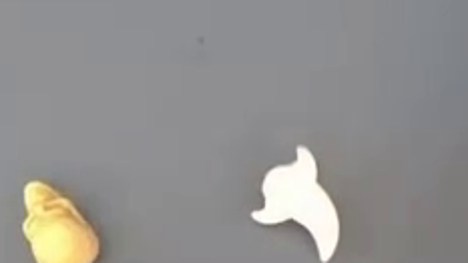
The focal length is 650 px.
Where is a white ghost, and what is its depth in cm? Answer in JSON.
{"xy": [298, 201], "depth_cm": 20.0}
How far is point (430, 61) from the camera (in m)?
0.210
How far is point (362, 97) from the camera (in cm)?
21.1
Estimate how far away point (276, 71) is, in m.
0.218
